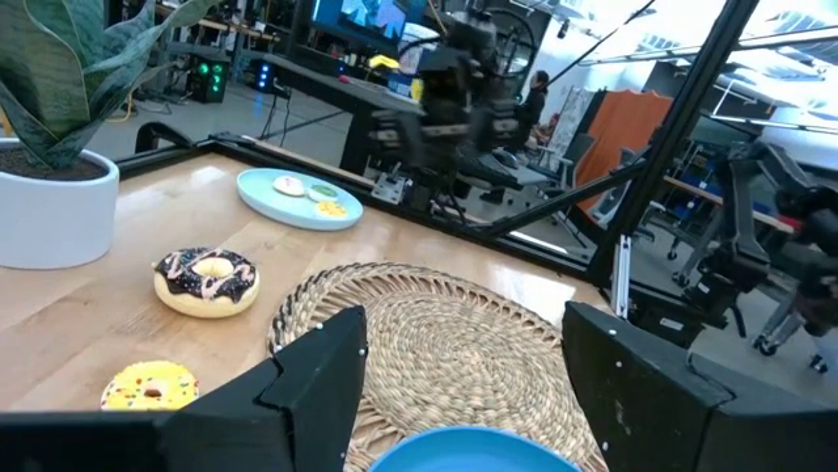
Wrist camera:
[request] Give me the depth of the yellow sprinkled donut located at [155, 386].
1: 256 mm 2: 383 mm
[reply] 1
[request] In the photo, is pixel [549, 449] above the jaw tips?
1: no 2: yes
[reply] 1
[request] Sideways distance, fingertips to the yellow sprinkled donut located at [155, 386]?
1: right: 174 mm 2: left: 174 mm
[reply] 2
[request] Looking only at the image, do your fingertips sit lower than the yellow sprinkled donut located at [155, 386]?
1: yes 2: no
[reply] 2
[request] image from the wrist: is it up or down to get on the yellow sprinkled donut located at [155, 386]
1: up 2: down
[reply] 2
